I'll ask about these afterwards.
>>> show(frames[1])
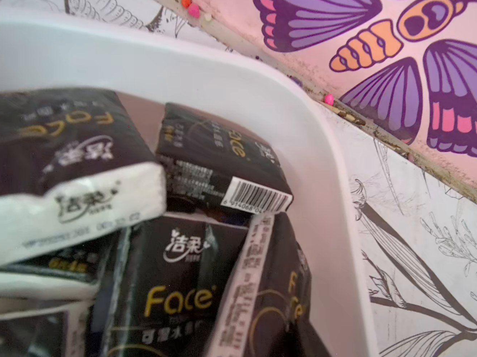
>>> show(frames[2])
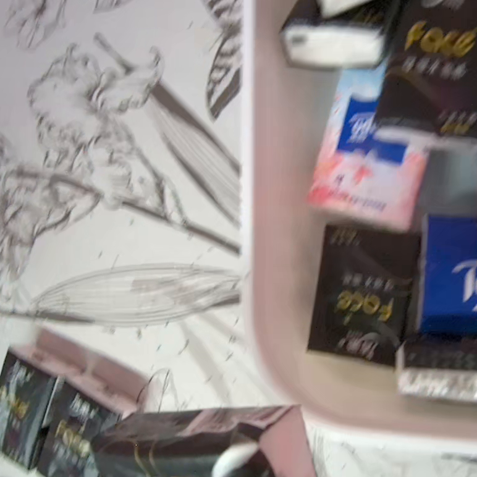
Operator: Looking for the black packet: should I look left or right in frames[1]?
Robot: left
